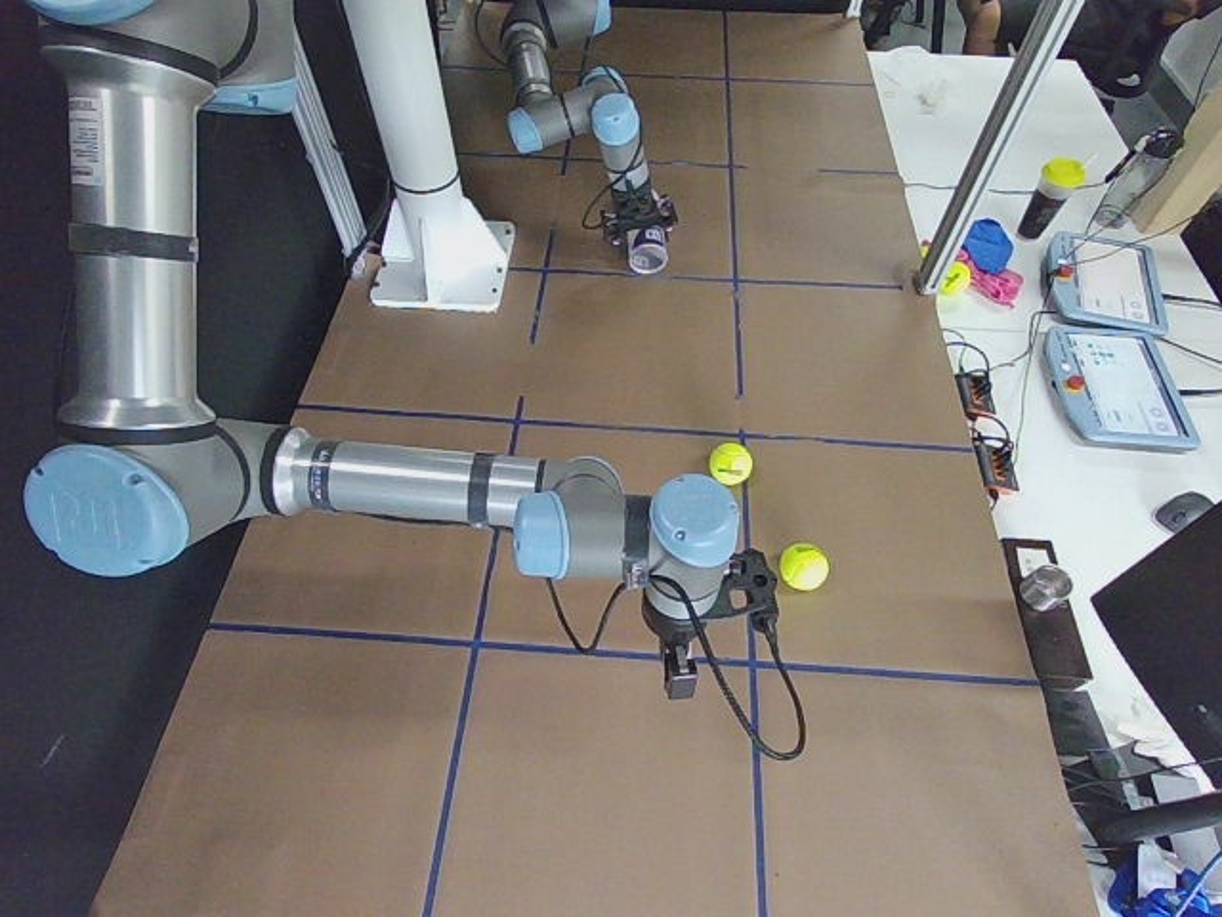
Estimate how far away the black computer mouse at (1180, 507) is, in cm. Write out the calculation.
Edge pixels: (1159, 521), (1200, 493)
Real span ≈ 8.4 cm
Apparent span = √((1200 − 1159)² + (521 − 493)²) = 50 px
Focal length ≈ 710 px
Distance = focal length × real span / apparent span = 710 × 8.4 / 50 = 119.3 cm
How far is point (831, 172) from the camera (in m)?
1.685
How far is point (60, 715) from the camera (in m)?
0.884
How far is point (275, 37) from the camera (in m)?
0.647
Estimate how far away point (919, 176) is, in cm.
184.6
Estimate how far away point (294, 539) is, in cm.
111.8
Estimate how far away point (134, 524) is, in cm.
56.6
